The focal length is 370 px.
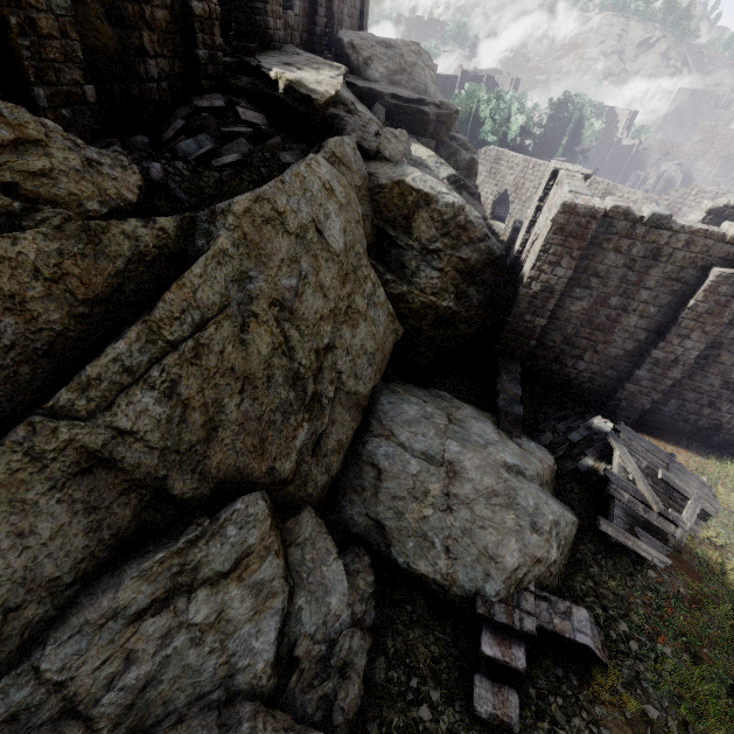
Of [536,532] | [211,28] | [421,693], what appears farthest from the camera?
[211,28]

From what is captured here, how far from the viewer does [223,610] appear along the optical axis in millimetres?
5836

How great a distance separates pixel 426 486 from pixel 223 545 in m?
5.11

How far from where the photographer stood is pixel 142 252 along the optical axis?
20.6 ft

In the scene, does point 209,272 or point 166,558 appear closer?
point 166,558

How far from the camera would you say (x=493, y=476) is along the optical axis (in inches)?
373

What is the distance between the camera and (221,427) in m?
6.58

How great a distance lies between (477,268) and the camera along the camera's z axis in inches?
536

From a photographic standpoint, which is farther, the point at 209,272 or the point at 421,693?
the point at 421,693

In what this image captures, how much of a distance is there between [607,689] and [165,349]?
426 inches

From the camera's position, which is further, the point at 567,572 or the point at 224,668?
the point at 567,572

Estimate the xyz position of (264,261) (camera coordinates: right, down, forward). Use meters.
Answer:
(-2.08, -2.12, 7.55)

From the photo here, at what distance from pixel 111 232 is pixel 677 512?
16169mm

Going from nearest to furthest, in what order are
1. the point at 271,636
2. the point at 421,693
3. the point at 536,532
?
1. the point at 271,636
2. the point at 421,693
3. the point at 536,532

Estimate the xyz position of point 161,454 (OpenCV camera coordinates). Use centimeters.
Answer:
(-316, 135, 577)

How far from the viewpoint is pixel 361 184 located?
11593 mm

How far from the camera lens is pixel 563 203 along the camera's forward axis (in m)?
11.4

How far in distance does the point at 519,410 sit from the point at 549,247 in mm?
5476

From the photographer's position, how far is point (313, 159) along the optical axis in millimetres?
8853

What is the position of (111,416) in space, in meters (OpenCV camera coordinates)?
(-3.56, 0.68, 5.23)

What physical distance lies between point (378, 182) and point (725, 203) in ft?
58.6

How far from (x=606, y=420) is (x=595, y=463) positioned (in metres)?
2.41

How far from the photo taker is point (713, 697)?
795 centimetres
